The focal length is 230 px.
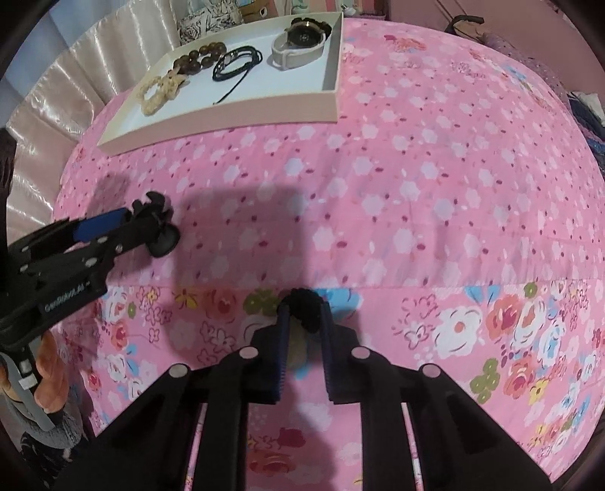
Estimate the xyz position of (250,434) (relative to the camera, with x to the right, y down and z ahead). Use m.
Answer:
(-0.036, 0.129, 0.119)

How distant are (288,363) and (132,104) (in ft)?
1.398

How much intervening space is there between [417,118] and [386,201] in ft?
0.314

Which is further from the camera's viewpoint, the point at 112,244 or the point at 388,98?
the point at 388,98

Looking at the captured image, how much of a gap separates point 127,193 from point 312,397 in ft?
0.898

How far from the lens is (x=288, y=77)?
207mm

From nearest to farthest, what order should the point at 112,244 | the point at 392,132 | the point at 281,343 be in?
1. the point at 281,343
2. the point at 112,244
3. the point at 392,132

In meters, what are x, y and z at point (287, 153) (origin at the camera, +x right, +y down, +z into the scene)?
(-0.012, -0.076, 0.176)

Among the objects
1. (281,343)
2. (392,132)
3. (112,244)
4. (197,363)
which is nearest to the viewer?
(281,343)

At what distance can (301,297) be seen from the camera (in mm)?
125

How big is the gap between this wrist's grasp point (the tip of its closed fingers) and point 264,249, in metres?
0.052

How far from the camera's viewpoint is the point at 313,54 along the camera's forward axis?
0.645 feet

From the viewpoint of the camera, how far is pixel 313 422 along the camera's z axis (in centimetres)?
11.7

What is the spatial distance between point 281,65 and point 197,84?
0.436 feet

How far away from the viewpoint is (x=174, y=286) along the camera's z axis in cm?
16.2

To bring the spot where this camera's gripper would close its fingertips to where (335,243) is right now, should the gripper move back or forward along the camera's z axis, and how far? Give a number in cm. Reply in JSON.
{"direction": "forward", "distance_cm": 2.0}

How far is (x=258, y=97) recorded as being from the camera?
0.156m

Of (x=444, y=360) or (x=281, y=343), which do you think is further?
(x=444, y=360)

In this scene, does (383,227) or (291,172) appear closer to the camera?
(383,227)

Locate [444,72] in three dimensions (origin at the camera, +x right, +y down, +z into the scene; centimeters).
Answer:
(16.2, -20.1, 17.1)

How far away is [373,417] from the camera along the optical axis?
0.046m

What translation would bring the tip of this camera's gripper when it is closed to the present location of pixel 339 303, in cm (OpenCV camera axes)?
(2.1, -0.3, 0.8)

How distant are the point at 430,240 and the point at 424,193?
35 mm

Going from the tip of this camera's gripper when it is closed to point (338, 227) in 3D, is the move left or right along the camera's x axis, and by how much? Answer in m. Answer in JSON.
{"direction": "right", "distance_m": 0.022}

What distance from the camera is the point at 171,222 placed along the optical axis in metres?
0.180

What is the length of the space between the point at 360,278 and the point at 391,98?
6.79 inches

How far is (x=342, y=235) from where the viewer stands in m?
0.150
